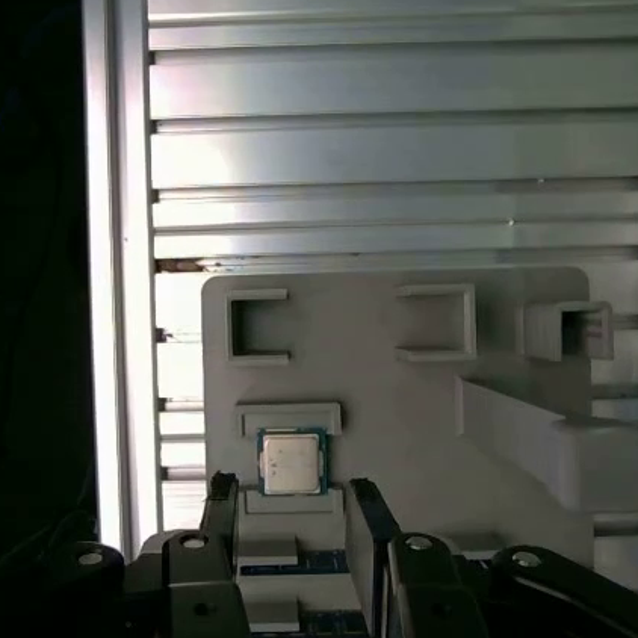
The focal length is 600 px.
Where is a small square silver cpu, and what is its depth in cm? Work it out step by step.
Position in the image: (292, 455)
Edges: (259, 464), (322, 462)
Span in pixels = √((322 − 259)² + (464 − 462)²) = 63 px
Actual span ≈ 3.4 cm
Distance = focal length × actual span / span in pixels = 600 × 3.4 / 63 = 32.4 cm
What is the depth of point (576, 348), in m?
0.317
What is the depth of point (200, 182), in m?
0.344
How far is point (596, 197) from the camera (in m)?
0.340
